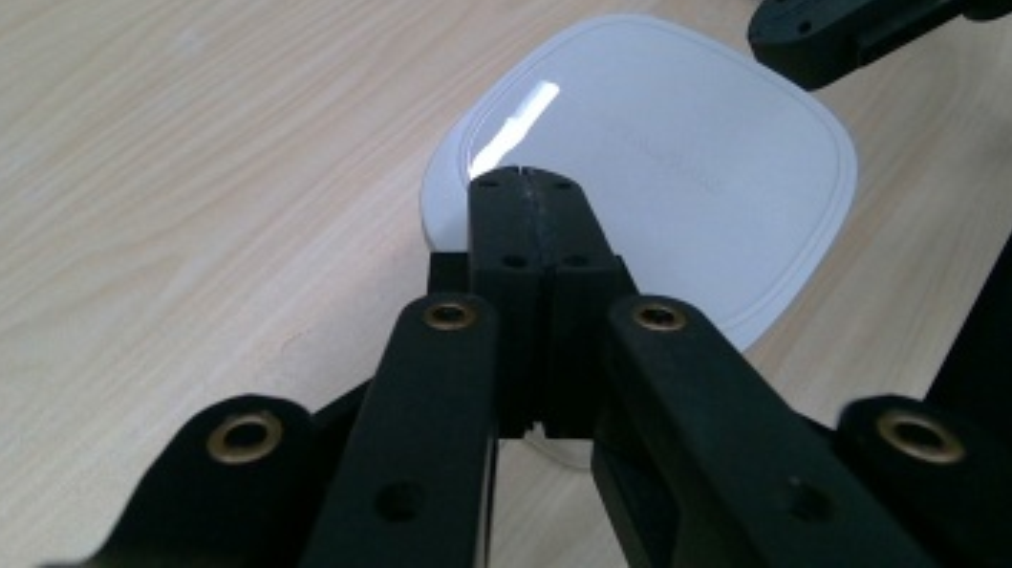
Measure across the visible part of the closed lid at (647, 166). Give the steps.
Physical span ≈ 7.3 cm
Opposite edges: (467, 110), (839, 227)
Span in pixels = √((839 − 467)² + (227 − 110)²) = 390 px
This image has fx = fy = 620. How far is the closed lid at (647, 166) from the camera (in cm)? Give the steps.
Distance from the camera = focal length × physical span / span in pixels = 620 × 7.3 / 390 = 11.6 cm
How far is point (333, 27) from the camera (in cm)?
31.5
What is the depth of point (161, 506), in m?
0.053
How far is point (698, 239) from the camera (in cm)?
10.7
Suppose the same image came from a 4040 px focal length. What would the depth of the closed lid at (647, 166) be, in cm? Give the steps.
Distance from the camera = focal length × physical span / span in pixels = 4040 × 7.3 / 390 = 75.6 cm
